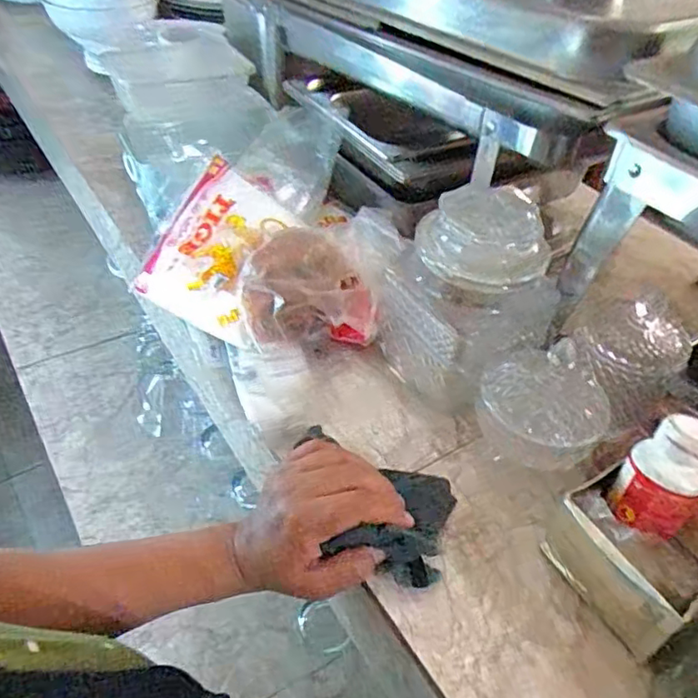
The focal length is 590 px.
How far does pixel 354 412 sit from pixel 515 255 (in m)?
0.18

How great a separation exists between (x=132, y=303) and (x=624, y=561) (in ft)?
2.86

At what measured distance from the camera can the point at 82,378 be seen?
2.979ft

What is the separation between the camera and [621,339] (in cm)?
45.6

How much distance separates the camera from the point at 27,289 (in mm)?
1089

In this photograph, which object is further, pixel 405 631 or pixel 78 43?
pixel 78 43

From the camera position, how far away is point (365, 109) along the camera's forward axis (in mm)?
729

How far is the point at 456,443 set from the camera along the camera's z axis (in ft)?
1.59

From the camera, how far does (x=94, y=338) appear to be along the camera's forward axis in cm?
96.8

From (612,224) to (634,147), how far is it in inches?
2.50

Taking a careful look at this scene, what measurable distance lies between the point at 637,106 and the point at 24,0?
4.491 feet

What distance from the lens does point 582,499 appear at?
1.240 ft

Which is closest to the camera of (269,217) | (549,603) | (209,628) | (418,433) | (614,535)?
(614,535)

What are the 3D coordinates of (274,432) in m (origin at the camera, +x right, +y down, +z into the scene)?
(-0.059, 0.066, 0.467)

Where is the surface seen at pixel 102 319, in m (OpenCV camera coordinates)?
(-0.415, -0.050, 1.002)

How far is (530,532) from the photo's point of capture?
431mm

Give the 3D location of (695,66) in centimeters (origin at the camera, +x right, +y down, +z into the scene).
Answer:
(21.4, -17.5, 36.8)

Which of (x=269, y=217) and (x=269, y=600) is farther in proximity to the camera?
(x=269, y=600)

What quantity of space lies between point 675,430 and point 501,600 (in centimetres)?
15.6

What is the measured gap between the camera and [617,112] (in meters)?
0.44

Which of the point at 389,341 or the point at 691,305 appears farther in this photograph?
the point at 691,305

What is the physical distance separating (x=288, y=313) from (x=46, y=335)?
0.65 metres

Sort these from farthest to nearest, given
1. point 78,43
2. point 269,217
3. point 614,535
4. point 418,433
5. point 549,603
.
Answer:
point 78,43 → point 269,217 → point 418,433 → point 549,603 → point 614,535
